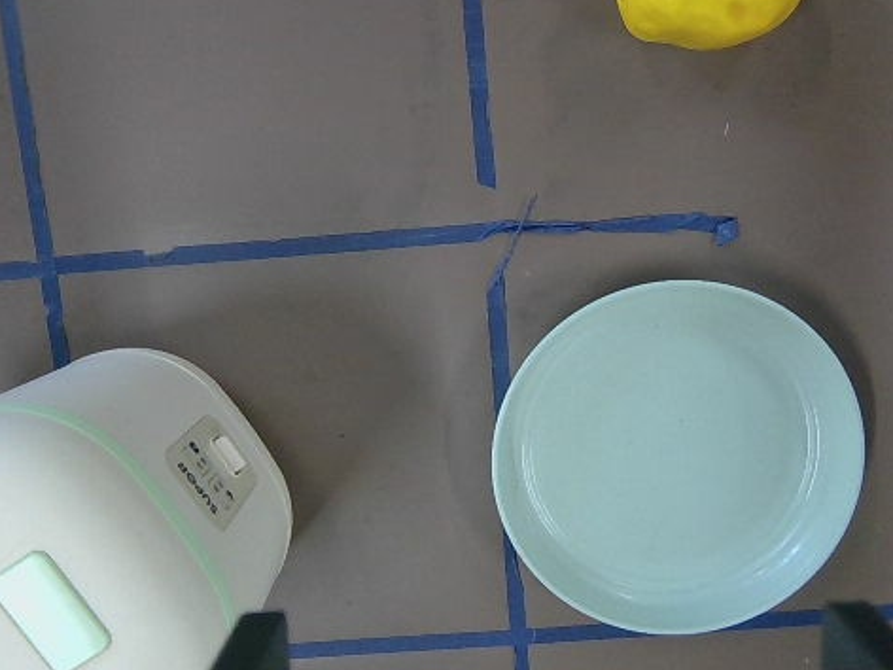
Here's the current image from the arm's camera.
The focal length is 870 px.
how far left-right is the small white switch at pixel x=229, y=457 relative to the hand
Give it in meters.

0.136 m left

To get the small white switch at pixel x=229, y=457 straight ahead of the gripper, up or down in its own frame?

down

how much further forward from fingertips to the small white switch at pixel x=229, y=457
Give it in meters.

approximately 0.259 m

